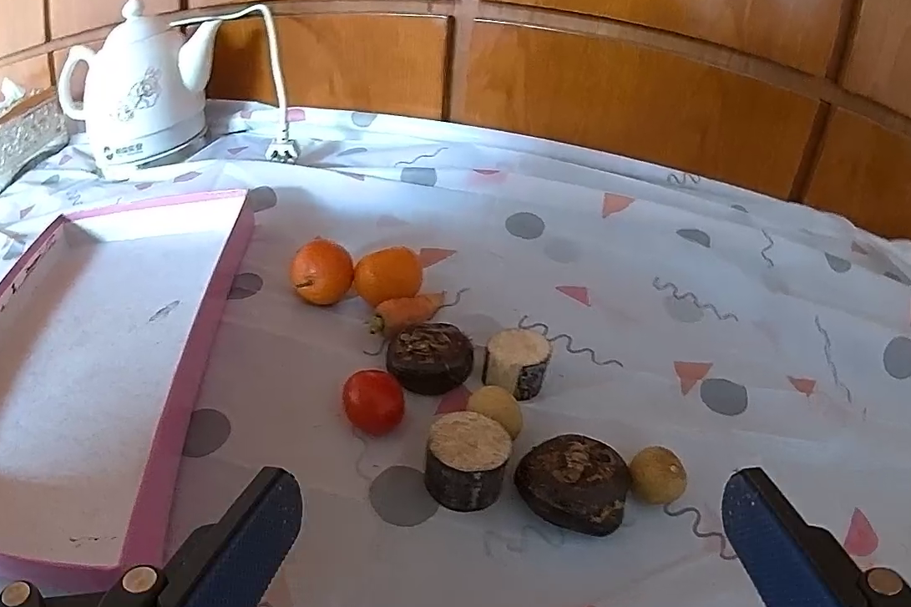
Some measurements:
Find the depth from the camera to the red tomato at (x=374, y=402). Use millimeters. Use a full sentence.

The range from the camera to the red tomato at (x=374, y=402) is 222mm.

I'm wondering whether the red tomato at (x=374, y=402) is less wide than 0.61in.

No.

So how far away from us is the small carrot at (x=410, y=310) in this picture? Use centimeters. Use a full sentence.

The small carrot at (x=410, y=310) appears at a camera distance of 28.2cm.

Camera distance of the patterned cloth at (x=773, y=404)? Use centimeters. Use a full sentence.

The patterned cloth at (x=773, y=404) has a depth from the camera of 27.9cm.

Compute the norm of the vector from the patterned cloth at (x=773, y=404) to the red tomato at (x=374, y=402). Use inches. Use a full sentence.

The red tomato at (x=374, y=402) lies at a distance from the patterned cloth at (x=773, y=404) of about 9.0in.

